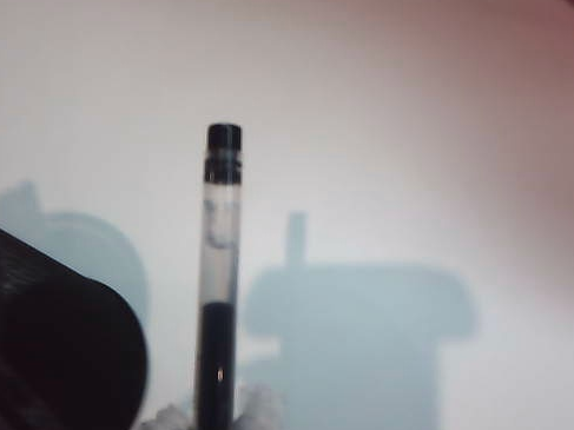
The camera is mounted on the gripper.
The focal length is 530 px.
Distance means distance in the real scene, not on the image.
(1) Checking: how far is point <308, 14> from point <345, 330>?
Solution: The vector from point <308, 14> to point <345, 330> has a length of 15.1 centimetres.
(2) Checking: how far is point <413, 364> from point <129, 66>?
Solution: The vector from point <413, 364> to point <129, 66> has a length of 19.4 centimetres.
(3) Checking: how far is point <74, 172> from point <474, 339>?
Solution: The vector from point <74, 172> to point <474, 339> has a length of 18.9 centimetres.
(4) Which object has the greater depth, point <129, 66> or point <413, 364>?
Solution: Of point <129, 66> and point <413, 364>, the one farther from the camera is point <129, 66>.
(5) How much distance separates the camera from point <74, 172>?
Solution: Point <74, 172> appears at a camera distance of 25.2 centimetres.
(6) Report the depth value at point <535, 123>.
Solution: Measured from the camera, point <535, 123> is 22.0 centimetres away.
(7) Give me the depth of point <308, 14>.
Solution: From the lens, point <308, 14> is about 26.1 centimetres away.
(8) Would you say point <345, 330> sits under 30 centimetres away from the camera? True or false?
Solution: True.
